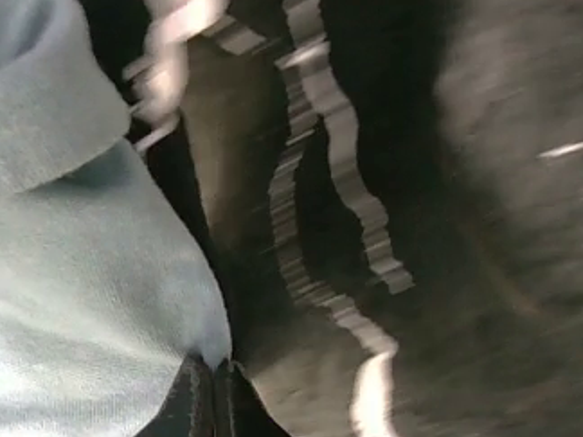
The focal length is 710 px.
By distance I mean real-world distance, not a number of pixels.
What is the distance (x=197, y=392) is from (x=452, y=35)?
7.2 centimetres

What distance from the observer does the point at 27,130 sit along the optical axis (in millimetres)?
121

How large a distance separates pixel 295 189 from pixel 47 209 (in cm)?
4.7

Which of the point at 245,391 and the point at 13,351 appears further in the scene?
the point at 13,351

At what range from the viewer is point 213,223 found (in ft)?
0.437

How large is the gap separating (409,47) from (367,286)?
45 mm

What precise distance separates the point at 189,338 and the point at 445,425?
0.059 metres

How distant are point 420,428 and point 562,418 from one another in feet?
0.096

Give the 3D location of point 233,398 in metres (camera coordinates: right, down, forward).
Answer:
(-0.010, 0.030, 0.114)

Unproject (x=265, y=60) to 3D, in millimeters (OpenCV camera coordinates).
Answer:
(-5, -26, 120)

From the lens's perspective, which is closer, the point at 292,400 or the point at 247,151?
the point at 247,151

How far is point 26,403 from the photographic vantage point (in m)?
0.151

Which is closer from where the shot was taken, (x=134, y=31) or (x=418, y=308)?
(x=134, y=31)

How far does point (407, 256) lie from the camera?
13.5 cm

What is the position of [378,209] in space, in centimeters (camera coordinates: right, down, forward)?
(1.6, -0.1, 13.1)

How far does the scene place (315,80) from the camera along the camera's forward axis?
0.121 meters

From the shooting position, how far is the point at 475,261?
0.442 ft

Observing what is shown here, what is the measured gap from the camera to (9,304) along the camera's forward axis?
0.139 m

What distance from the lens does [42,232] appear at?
0.433 feet

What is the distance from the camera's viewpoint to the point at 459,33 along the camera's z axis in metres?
0.117
